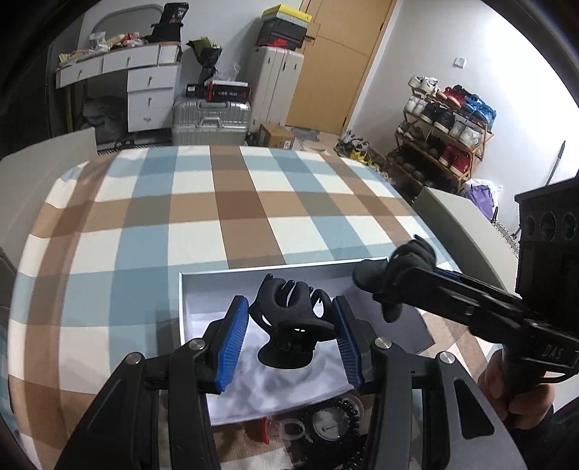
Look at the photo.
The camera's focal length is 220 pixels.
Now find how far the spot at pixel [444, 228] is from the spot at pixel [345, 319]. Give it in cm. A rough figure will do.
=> The distance is about 44 centimeters.
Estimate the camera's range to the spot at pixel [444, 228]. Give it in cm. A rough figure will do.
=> 40 centimeters from the camera.
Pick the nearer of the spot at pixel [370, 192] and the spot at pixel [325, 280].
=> The spot at pixel [325, 280] is closest.
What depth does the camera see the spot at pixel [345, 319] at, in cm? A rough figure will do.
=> 9 centimeters from the camera.
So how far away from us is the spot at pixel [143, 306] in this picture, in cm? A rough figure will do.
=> Maybe 16 centimeters.
